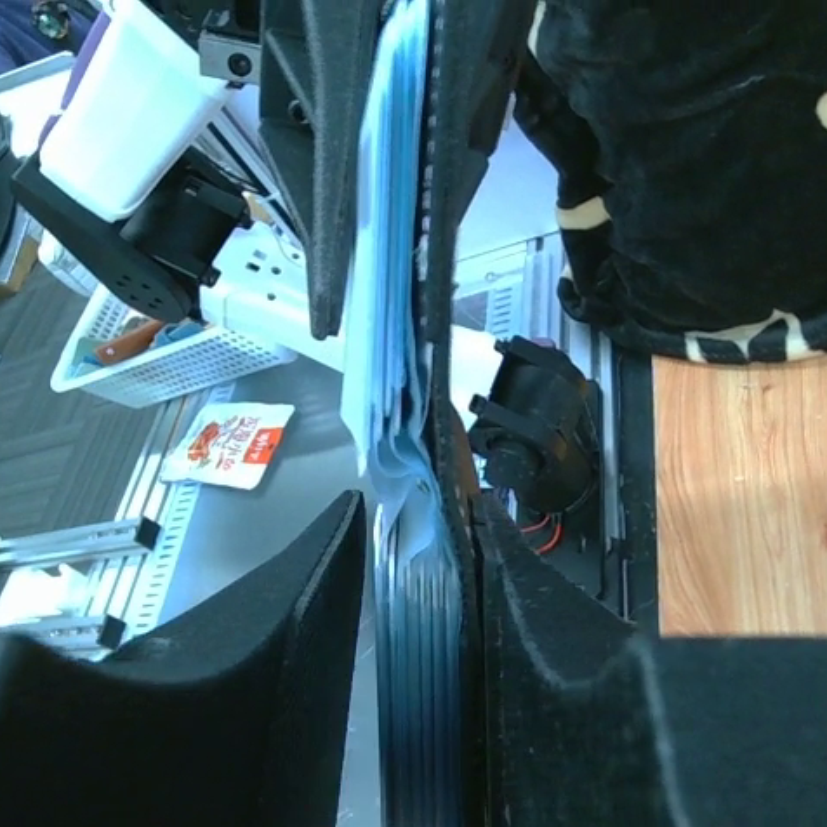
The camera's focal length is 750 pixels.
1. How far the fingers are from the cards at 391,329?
The Euclidean distance from the gripper fingertips to the cards at 391,329 is 62 mm.
